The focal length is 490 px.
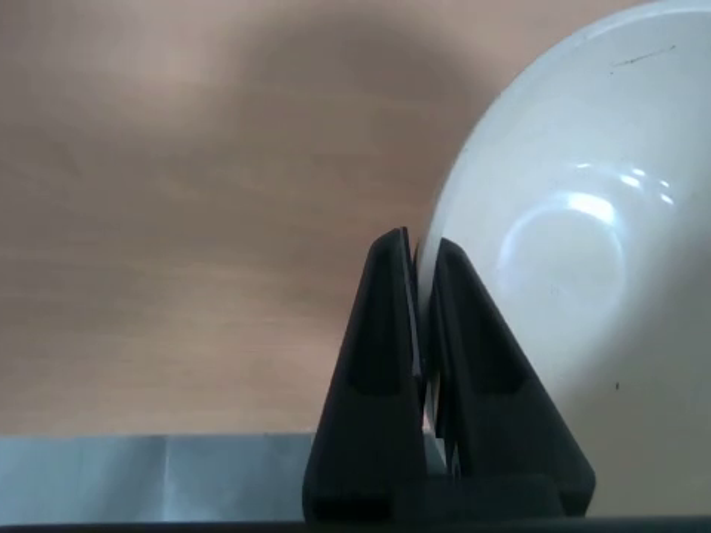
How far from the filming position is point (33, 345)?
8.05 inches

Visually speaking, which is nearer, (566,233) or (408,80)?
(566,233)

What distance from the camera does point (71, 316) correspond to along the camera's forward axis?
0.682 ft

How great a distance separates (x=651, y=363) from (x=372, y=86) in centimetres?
17.2

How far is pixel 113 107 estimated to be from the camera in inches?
8.62

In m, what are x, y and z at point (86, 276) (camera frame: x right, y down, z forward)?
(-0.114, 0.004, 0.211)

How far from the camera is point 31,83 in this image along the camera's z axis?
0.213 meters

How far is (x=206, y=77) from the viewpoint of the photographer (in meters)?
0.227

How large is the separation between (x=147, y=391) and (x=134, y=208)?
7.9 cm

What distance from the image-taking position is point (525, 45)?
0.814 feet

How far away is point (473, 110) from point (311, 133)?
0.265 feet

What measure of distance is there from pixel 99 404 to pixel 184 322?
0.046 m

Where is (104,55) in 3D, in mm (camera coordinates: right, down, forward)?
(-111, -93, 220)

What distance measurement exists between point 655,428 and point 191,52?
0.805ft

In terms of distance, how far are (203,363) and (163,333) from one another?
0.84 inches

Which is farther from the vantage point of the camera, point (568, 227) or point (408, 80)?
point (408, 80)

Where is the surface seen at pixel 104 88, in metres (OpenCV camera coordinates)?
(-0.110, -0.079, 0.219)

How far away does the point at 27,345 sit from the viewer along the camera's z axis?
0.204m

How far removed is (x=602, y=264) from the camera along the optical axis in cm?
17.1

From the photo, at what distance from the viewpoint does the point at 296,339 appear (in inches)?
8.63
